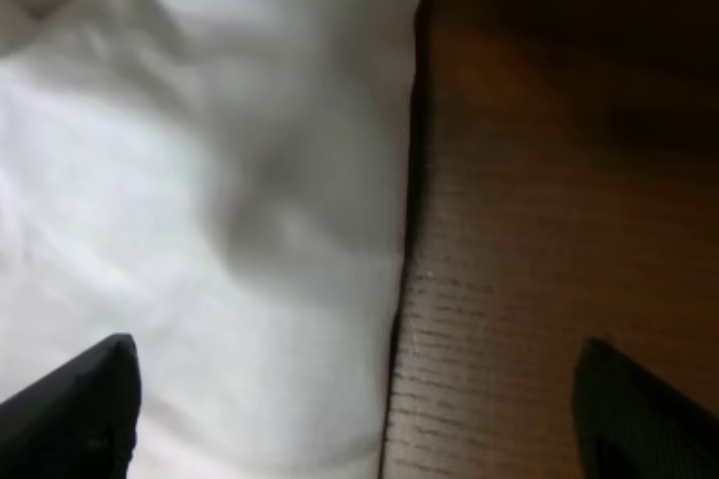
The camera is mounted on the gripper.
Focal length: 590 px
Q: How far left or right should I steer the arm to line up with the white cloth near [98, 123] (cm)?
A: left 5.1cm
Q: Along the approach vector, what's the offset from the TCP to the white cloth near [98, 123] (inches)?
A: 1.5in
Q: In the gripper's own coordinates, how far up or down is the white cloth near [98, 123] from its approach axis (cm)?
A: up 3.1cm
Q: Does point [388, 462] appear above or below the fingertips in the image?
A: below
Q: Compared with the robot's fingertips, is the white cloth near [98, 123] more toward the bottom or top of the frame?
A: top
